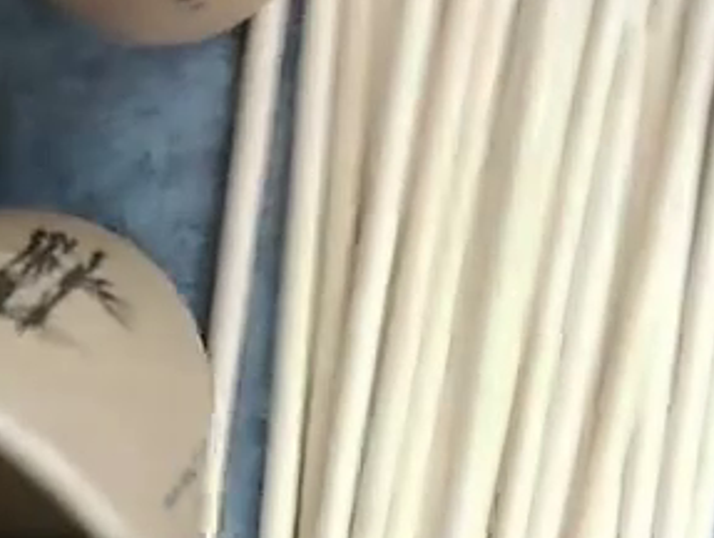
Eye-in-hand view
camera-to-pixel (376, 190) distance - 0.191 meters
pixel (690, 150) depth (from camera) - 0.198 meters
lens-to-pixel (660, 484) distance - 0.197 meters
